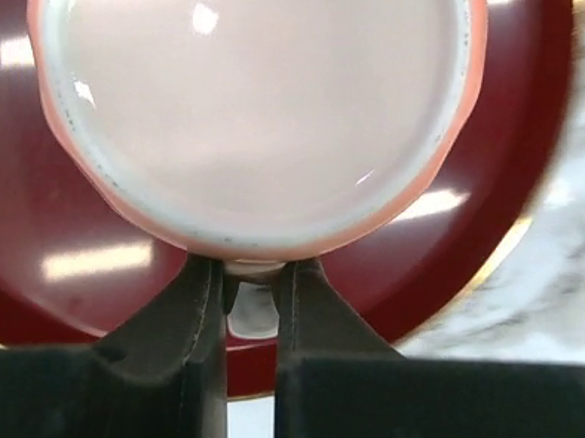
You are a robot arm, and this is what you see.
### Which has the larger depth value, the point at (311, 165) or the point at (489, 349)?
The point at (489, 349) is the farther one.

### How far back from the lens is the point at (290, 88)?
Somewhere near 0.097 meters.

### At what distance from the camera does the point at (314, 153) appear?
0.101 meters.

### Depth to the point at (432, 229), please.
The point at (432, 229) sits about 0.276 meters away.

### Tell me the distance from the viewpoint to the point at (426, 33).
Roughly 0.096 meters from the viewpoint.

